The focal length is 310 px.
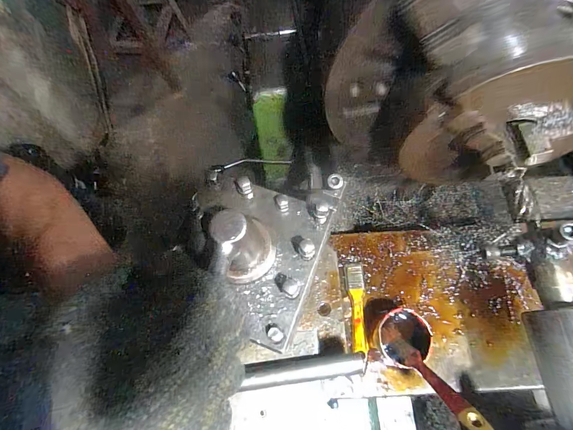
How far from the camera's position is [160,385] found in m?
0.142

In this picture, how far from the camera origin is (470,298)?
42.2 centimetres

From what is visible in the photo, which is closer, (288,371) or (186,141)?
(288,371)

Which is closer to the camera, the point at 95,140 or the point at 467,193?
the point at 467,193

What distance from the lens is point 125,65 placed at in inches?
63.34

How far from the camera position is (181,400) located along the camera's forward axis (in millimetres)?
147

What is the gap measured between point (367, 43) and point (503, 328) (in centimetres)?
39.2

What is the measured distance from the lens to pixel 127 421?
13.2cm

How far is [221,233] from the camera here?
0.761ft

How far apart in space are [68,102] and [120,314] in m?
1.576

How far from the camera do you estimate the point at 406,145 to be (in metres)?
0.377

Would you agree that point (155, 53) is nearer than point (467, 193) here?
No

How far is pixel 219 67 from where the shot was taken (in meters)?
1.797

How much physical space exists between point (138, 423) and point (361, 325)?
12.56 inches

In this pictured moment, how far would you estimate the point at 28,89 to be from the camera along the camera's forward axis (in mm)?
1222

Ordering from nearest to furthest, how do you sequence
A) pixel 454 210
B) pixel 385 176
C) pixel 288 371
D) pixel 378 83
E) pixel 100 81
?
pixel 288 371 → pixel 378 83 → pixel 454 210 → pixel 385 176 → pixel 100 81

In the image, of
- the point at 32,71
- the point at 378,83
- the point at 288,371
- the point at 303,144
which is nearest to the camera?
the point at 288,371

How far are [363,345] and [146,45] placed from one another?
1.805 meters

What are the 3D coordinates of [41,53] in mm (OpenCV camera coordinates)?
(-976, -644, 1248)

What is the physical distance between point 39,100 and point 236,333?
1.539 m

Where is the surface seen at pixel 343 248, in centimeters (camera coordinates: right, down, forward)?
(8.2, 4.9, 45.4)

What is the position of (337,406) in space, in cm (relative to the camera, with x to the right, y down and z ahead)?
(6.8, 25.5, 41.6)

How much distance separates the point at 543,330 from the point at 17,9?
67.11 inches
